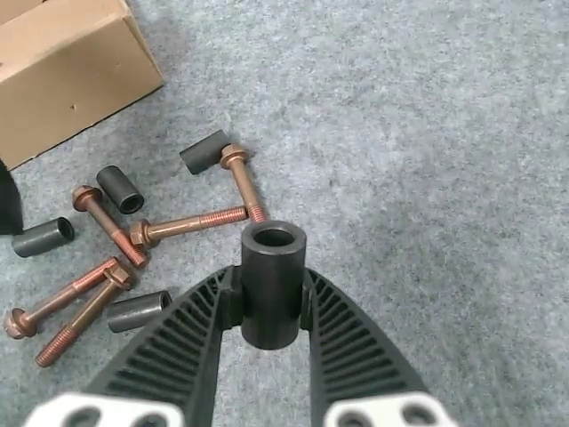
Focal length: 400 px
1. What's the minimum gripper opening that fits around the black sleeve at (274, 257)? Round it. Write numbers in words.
two centimetres
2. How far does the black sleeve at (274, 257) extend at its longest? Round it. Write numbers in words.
four centimetres
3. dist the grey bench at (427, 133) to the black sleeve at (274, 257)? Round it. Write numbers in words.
twenty centimetres
